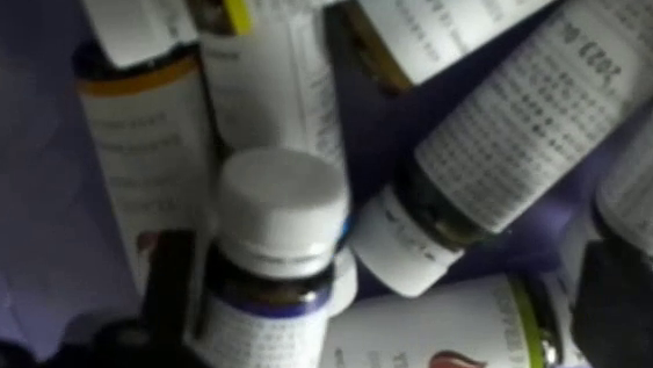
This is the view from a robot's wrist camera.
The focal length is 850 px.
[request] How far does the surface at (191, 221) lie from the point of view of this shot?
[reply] About 16.3cm
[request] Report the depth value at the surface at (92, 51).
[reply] About 15.2cm
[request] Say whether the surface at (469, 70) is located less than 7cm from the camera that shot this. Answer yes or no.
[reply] No
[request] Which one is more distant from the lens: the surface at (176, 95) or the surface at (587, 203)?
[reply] The surface at (587, 203)
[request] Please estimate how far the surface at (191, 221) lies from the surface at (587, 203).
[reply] About 8.1cm
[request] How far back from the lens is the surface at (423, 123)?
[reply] About 17.7cm
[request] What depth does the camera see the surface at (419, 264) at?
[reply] About 17.4cm
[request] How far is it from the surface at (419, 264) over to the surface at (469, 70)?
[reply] About 4.0cm
